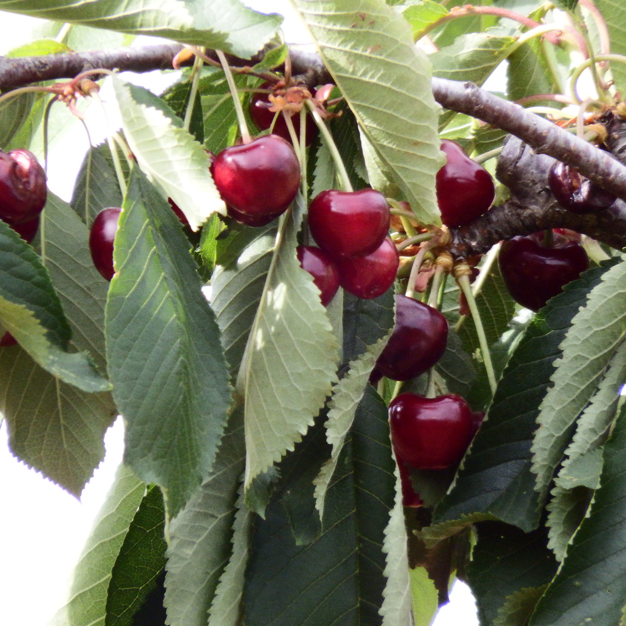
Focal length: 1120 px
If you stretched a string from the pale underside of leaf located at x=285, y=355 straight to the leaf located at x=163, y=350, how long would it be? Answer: 3.7 cm
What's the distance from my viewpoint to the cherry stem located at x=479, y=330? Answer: 37.2 cm
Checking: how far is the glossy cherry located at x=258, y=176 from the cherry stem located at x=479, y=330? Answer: 11.8 cm
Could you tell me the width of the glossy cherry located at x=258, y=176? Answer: 2.2 cm
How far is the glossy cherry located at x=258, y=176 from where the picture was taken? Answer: 28.6 cm
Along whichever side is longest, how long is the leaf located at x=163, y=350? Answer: 8.2 cm
